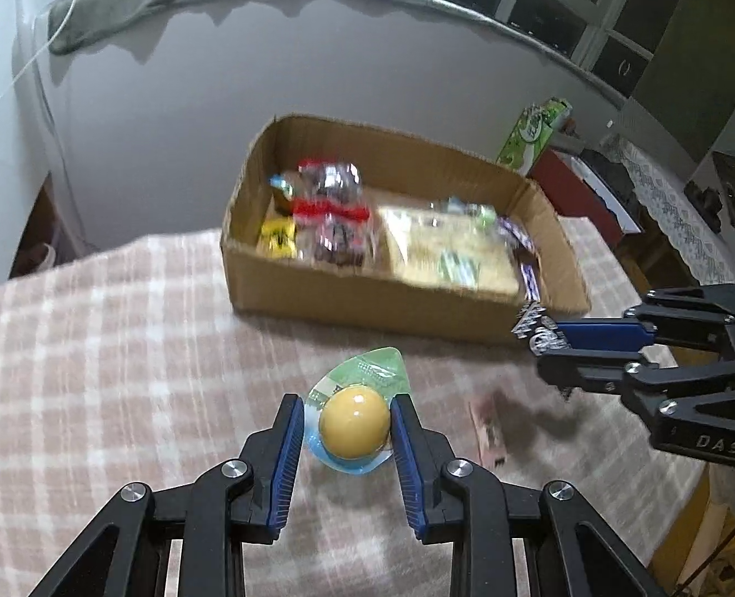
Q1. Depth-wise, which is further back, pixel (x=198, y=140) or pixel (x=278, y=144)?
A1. For pixel (x=198, y=140) versus pixel (x=278, y=144), the deeper object is pixel (x=198, y=140).

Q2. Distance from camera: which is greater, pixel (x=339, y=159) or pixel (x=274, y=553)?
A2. Looking at pixel (x=339, y=159) and pixel (x=274, y=553), the one further back is pixel (x=339, y=159).

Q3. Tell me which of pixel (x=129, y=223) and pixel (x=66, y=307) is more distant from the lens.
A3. Looking at pixel (x=129, y=223) and pixel (x=66, y=307), the one further back is pixel (x=129, y=223).

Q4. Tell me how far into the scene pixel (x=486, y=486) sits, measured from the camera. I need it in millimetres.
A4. In this image, the depth of pixel (x=486, y=486) is roughly 69 mm.

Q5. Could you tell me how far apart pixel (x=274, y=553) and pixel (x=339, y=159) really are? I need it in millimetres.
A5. The distance separating pixel (x=274, y=553) and pixel (x=339, y=159) is roughly 304 mm.

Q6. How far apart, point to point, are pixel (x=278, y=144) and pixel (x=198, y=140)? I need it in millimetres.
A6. The 3D distance between pixel (x=278, y=144) and pixel (x=198, y=140) comes to 397 mm.

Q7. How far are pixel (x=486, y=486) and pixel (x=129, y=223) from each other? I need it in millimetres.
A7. Between pixel (x=486, y=486) and pixel (x=129, y=223), the distance is 803 mm.

